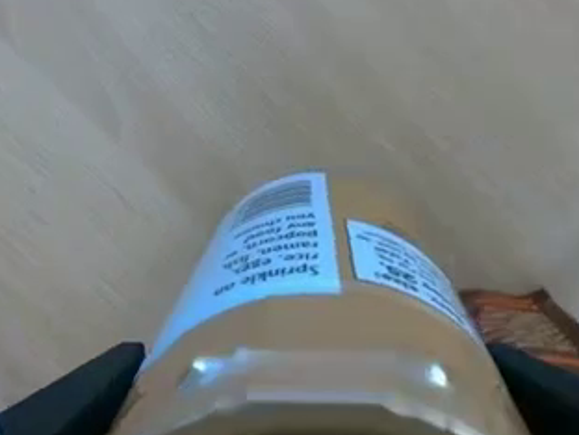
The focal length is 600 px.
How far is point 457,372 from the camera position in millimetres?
72

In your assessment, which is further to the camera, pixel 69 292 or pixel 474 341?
pixel 69 292

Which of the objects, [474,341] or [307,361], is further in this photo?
[474,341]

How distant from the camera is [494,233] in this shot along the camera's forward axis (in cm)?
17.7

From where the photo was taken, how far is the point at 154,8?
0.169m

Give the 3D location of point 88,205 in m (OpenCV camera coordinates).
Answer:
(-0.062, -0.004, 0.183)

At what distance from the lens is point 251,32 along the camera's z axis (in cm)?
16.9

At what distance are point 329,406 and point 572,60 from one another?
0.141 metres

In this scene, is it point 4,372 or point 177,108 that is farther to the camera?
point 4,372

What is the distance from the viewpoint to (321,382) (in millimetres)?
63

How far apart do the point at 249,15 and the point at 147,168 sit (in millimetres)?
52

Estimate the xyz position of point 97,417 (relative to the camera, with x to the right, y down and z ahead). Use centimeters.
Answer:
(-2.6, 2.7, 7.8)

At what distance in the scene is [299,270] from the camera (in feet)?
0.290

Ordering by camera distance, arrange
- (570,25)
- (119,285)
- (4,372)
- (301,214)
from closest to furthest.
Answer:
1. (301,214)
2. (570,25)
3. (119,285)
4. (4,372)

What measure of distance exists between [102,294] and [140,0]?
0.291ft

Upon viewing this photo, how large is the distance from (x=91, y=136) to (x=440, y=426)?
14.7 cm

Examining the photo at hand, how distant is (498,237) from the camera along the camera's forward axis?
177 millimetres

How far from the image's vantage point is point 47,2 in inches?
6.75

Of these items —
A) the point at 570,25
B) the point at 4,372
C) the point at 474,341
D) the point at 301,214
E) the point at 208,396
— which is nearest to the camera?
the point at 208,396

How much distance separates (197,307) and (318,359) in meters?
0.028

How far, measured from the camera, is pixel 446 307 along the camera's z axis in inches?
3.61

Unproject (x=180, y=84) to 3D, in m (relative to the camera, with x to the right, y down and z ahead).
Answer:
(-0.031, -0.037, 0.173)

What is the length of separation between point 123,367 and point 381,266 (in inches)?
1.69
